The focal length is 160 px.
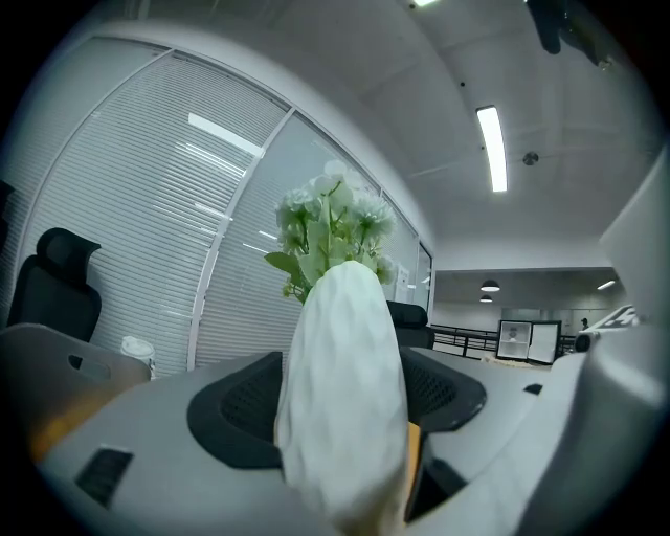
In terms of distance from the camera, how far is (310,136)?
3.023 feet

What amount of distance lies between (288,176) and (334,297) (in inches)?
38.47

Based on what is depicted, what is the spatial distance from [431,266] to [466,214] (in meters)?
1.367

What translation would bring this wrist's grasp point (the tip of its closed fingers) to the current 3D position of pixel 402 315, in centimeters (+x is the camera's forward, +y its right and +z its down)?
(93.1, 44.7, 26.4)

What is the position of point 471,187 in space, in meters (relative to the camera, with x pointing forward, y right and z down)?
(2.025, 2.275, -1.408)

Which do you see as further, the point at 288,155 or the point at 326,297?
the point at 288,155

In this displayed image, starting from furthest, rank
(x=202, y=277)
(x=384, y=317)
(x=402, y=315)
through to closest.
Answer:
1. (x=402, y=315)
2. (x=202, y=277)
3. (x=384, y=317)

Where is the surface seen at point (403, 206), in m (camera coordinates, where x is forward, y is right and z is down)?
(1.827, 0.830, -0.806)

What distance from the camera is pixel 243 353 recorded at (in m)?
0.650

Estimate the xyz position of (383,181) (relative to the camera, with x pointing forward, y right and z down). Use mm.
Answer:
(1530, 494, -957)

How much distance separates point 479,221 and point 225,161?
3.849m

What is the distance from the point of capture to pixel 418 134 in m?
1.627

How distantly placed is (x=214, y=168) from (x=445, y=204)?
343.3 centimetres

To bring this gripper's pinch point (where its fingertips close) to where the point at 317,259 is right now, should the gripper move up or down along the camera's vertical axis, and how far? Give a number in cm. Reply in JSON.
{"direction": "up", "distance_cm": 6.1}

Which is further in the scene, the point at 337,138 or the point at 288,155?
the point at 337,138

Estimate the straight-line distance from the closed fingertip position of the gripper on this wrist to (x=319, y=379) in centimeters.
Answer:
5.3

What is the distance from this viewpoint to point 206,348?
21.32 inches

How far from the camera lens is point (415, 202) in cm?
214.2

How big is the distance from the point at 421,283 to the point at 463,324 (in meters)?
4.726

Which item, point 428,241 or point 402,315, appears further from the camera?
point 428,241

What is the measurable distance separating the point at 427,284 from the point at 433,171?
70.11 inches

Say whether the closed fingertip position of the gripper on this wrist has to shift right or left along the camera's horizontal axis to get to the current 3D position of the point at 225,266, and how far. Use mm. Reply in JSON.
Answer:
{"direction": "left", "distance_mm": 510}

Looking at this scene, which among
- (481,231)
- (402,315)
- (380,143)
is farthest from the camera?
(481,231)

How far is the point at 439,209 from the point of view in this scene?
2.762 m

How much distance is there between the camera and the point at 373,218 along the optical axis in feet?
0.387

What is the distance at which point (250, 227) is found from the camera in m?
0.698

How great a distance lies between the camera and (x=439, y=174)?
203.8 centimetres
